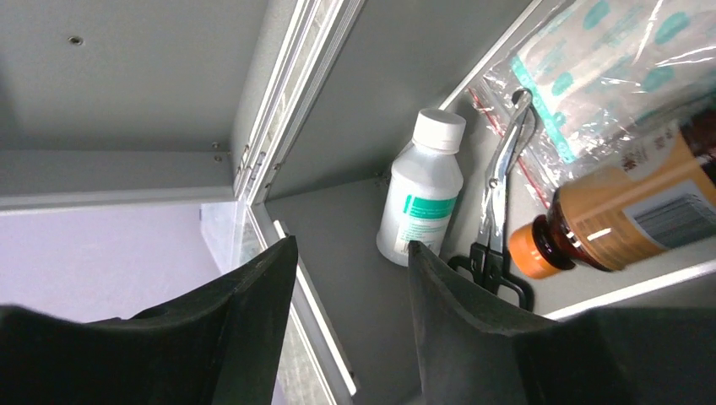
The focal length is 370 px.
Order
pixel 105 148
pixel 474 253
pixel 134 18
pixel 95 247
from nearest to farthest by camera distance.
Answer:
1. pixel 134 18
2. pixel 105 148
3. pixel 474 253
4. pixel 95 247

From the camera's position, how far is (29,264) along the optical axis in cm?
54.5

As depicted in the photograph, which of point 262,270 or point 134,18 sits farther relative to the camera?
point 134,18

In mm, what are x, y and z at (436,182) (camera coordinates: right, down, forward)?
(43, -11, 216)

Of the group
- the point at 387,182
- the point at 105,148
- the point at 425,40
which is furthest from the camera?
the point at 387,182

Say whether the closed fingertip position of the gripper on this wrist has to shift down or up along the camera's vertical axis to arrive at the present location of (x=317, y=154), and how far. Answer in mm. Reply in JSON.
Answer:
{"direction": "up", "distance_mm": 47}

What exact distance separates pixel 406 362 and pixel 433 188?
0.109 m

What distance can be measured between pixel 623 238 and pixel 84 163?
264mm

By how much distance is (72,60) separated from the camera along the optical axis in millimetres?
154

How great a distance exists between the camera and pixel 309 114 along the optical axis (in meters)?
0.181

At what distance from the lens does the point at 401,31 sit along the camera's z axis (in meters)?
0.159

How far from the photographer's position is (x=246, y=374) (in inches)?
3.52

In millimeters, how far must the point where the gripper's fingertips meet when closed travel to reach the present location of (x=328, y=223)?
111

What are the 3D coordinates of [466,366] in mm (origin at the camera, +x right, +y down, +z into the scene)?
(18, 29, 64)

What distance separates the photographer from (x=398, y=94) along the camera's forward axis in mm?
206

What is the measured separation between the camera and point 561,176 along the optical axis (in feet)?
0.637

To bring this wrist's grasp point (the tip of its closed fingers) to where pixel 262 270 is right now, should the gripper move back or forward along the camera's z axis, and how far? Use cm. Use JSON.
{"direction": "back", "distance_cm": 4.3}

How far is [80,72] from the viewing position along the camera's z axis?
0.160m

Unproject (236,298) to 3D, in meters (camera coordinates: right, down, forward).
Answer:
(-0.030, 0.023, 0.085)

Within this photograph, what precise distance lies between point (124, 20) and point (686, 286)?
269mm

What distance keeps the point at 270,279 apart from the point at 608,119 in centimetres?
16.7

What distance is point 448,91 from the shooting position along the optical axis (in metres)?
0.234

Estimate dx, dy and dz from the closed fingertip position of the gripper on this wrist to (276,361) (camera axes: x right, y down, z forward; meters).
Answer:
(-0.023, 0.033, -0.031)

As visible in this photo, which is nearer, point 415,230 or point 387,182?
point 415,230

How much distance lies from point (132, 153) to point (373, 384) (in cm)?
19.6

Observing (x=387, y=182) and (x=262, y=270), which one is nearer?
(x=262, y=270)

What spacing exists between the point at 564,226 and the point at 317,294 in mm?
140
